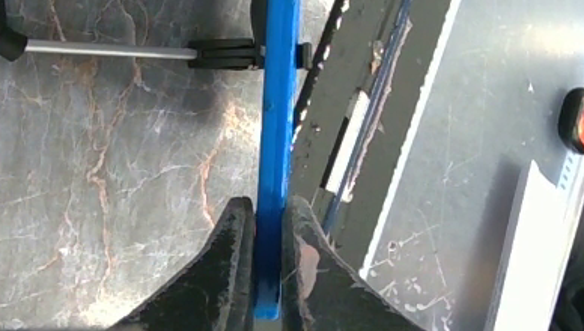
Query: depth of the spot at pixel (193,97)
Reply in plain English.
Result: By my estimate, the spot at pixel (193,97) is 32.1 cm from the camera.
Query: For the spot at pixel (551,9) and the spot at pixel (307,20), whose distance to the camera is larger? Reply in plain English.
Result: Between the spot at pixel (551,9) and the spot at pixel (307,20), the one lying at greater depth is the spot at pixel (551,9).
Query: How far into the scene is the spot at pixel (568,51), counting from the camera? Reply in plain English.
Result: The picture puts the spot at pixel (568,51) at a depth of 71.5 cm.
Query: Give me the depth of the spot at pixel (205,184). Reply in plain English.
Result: Seen from the camera, the spot at pixel (205,184) lies at a depth of 33.9 cm.
